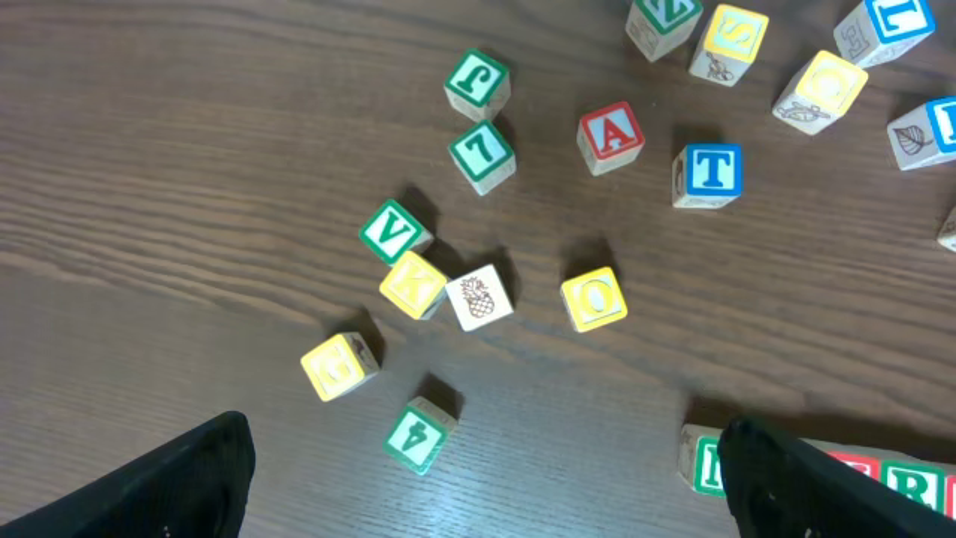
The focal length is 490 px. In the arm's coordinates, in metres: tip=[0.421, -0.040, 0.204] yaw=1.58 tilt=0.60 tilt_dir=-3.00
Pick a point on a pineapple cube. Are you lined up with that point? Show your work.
Pineapple cube: pixel (478, 299)
Going straight down, the gripper lands at: (510, 368)
Error right in the picture ≈ -0.017 m
Error up in the picture ≈ 0.041 m
Picture right, in the arm's axes = (cos(yaw), sin(yaw)) = (cos(1.58), sin(1.58)) = (-0.009, 1.000)
Picture up, in the arm's axes = (-sin(yaw), cos(yaw)) = (-1.000, -0.009)
Move = error right × picture right + error up × picture up = -0.017 × (-0.009, 1.000) + 0.041 × (-1.000, -0.009) = (-0.041, -0.017) m
New position = tip + move = (0.421, -0.040) + (-0.041, -0.017) = (0.380, -0.057) m
Length of the move = √((-0.041)² + (-0.017)²) = 0.044 m
Lined up (within 0.02 m)? 0.044 ≥ 0.02, so no
